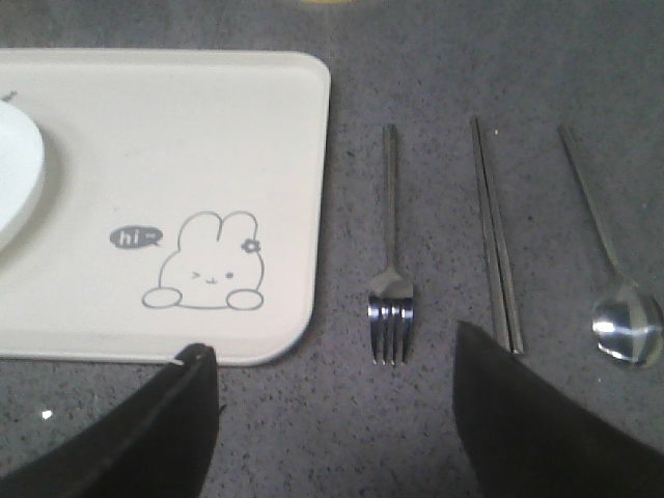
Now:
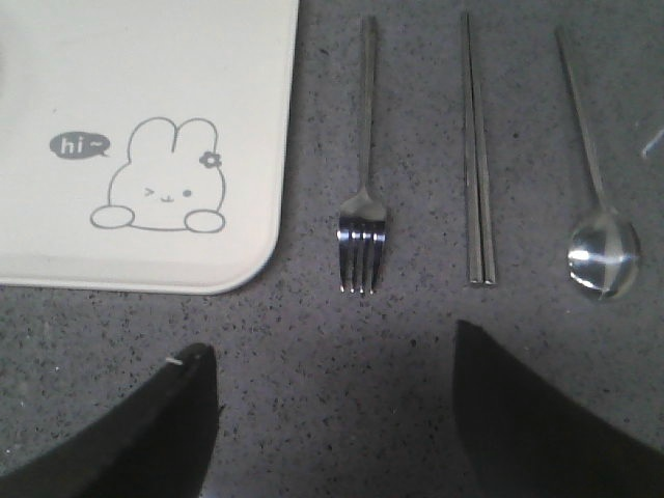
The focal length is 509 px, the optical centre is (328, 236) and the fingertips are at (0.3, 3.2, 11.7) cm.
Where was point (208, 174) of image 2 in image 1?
[248, 258]
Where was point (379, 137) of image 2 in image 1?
[403, 223]
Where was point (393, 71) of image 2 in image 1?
[413, 167]
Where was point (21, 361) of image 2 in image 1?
[69, 432]
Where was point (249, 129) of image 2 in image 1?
[285, 219]
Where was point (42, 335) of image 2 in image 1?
[90, 407]
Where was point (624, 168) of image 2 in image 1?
[637, 244]
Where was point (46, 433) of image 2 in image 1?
out of view
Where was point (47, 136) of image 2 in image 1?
[107, 230]
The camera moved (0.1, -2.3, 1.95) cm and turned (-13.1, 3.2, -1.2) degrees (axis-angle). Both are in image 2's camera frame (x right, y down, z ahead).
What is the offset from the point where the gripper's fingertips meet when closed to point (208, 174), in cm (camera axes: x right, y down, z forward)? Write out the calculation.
Match in image 1: (248, 258)
Lens distortion: small
Corrected for the turn = (248, 258) rotated by (13.1, -3.2, 1.2) degrees = (218, 138)
Disparity in y = 138 - 174 = -36 px
Pixels from centre = 138 - 236 = -98 px
Depth = (focal length * move down - pixels from centre * move ahead) / disparity = (509 * (-2.3) - (-98) * 1.95) / (-36) = (-1170.7 - (-191.1)) / (-36) = -979.6 / (-36) = 27.2 cm
Right of the camera = (x - centre x) * depth / focal length = (208 - 328) * 27.2 / 509 = -6.4 cm
Down from the camera = (y - centre y) * depth / focal length = (174 - 236) * 27.2 / 509 = -3.3 cm
From the fingertips = (right, down, depth) - fingertips = (-6.4, -3.3, 27.2) - (0.3, 3.2, 11.7) = (-6.7, -6.5, 15.5) cm
Between the fingers? no
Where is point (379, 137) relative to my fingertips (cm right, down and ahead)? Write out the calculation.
Match in image 1: (403, 223)
Lens distortion: small
Corrected for the turn = (403, 223) rotated by (13.1, -3.2, 1.2) degrees = (377, 106)
Disparity in y = 106 - 137 = -31 px
Pixels from centre = 106 - 236 = -130 px
Depth = (focal length * move down - pixels from centre * move ahead) / disparity = (509 * (-2.3) - (-130) * 1.95) / (-31) = (-1170.7 - (-253.5)) / (-31) = -917.2 / (-31) = 29.6 cm
Right of the camera = (x - centre x) * depth / focal length = (379 - 328) * 29.6 / 509 = 3.0 cm
Down from the camera = (y - centre y) * depth / focal length = (137 - 236) * 29.6 / 509 = -5.8 cm
From the fingertips = (right, down, depth) - fingertips = (3.0, -5.8, 29.6) - (0.3, 3.2, 11.7) = (2.7, -9.0, 17.9) cm
Between the fingers? no
